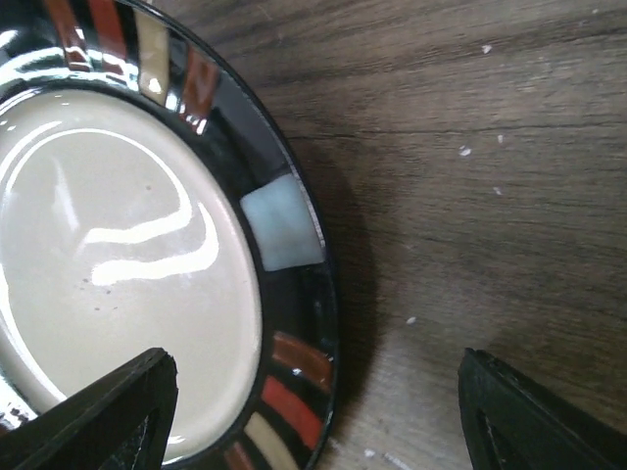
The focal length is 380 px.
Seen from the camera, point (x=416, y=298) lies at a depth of 11.0 centimetres.
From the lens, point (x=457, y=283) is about 10.3 centimetres away.
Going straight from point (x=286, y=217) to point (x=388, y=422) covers 6.9 centimetres.
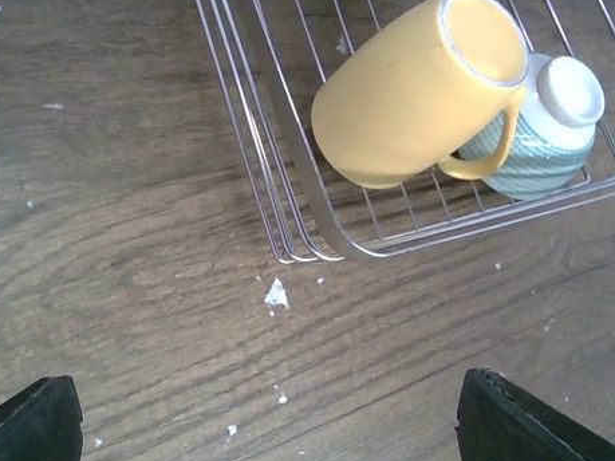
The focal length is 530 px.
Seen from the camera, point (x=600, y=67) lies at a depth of 52.2 centimetres.
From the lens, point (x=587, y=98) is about 34.9 centimetres away.
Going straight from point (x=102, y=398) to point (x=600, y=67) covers 52.7 centimetres.
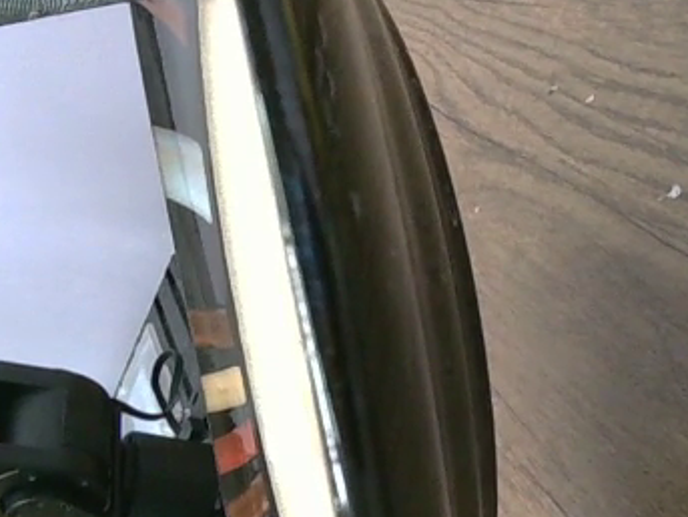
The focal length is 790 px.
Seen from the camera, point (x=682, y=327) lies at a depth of 24.2 centimetres.
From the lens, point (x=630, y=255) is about 27.2 centimetres away.
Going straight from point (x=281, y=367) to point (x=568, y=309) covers 15.1 centimetres.
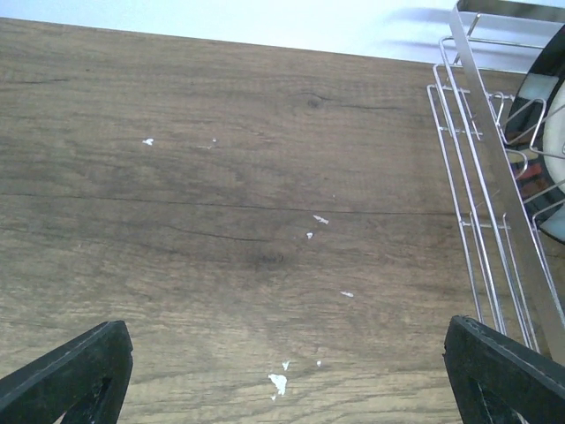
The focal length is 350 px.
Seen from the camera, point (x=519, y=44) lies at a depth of 39.9 centimetres.
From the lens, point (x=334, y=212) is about 32.1 centimetres away.
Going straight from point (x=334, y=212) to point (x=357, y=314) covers 9.3 centimetres.
